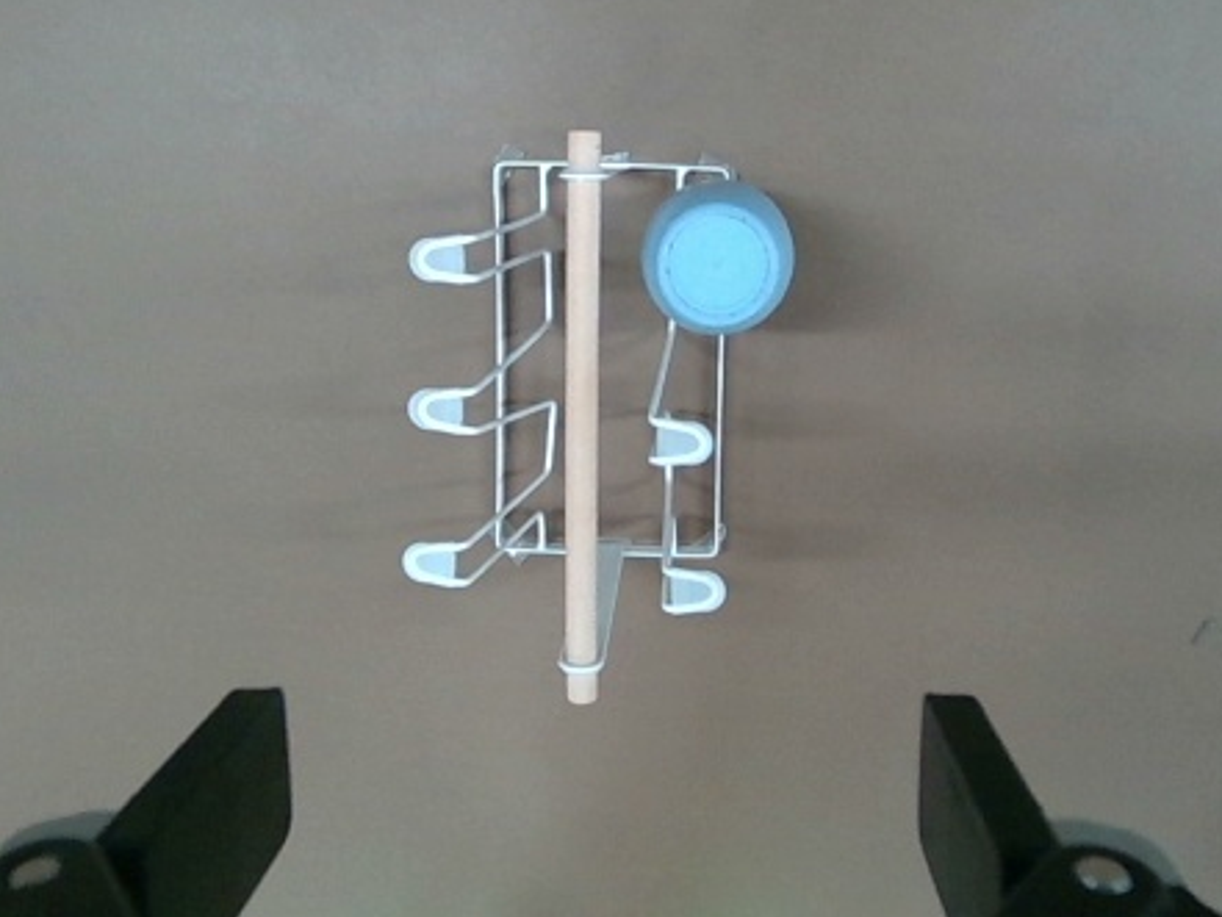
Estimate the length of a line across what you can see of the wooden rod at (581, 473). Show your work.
Actual size ≈ 25.0 cm
Endpoints: (580, 705), (584, 131)
Size in pixels = √((584 − 580)² + (705 − 131)²) = 574 px
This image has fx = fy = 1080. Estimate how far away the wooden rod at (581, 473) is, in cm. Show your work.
Depth = focal length × actual size / size in pixels = 1080 × 25.0 / 574 = 47.0 cm
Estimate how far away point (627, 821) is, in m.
0.68
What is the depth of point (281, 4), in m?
0.60
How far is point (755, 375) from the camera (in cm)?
63.0
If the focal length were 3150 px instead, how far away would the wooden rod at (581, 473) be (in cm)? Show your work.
Depth = focal length × actual size / size in pixels = 3150 × 25.0 / 574 = 137.2 cm
